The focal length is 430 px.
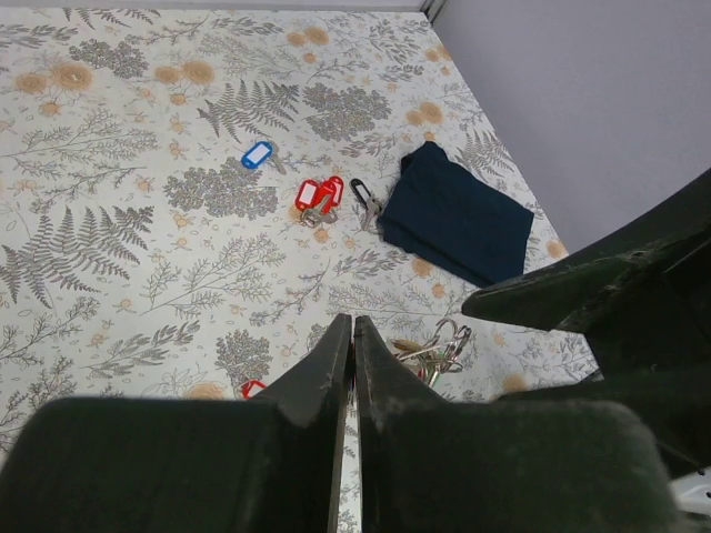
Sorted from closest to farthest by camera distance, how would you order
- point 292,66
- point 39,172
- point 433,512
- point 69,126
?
point 433,512, point 39,172, point 69,126, point 292,66

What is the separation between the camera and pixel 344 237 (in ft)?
1.833

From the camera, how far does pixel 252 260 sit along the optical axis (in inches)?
19.67

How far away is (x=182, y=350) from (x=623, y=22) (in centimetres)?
72.1

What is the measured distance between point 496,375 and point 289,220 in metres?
0.335

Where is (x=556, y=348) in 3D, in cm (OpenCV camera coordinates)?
(28.7, 11.0, 62.3)

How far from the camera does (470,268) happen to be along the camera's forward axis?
0.593 metres

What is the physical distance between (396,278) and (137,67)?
0.424 metres

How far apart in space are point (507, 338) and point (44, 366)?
0.533 meters

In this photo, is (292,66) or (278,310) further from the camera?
(292,66)

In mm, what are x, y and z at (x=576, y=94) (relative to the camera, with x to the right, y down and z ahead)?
(347, -282, 681)

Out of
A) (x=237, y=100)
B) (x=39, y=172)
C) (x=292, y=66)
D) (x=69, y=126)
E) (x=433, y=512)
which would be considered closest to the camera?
(x=433, y=512)

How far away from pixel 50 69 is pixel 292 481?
0.623 meters

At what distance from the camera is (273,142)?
57.4cm

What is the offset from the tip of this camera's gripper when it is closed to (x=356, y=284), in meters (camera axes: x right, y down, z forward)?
(0.001, -0.003, 0.390)

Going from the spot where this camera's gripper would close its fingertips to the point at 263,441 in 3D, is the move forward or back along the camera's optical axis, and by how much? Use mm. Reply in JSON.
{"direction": "back", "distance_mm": 114}

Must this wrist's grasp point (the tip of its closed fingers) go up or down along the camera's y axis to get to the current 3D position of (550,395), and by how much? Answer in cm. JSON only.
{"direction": "down", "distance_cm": 2.7}

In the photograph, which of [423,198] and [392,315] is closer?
[392,315]

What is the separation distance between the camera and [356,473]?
1.488 feet

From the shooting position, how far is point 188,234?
482 millimetres

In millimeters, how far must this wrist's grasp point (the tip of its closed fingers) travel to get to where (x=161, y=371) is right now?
339

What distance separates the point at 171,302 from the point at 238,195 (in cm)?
15.3

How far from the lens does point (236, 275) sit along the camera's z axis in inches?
19.12

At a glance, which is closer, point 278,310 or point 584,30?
point 278,310

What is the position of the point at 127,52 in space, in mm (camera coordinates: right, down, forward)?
(-293, -279, 543)

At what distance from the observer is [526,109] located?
0.755 meters

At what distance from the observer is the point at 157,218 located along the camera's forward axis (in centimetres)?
47.6
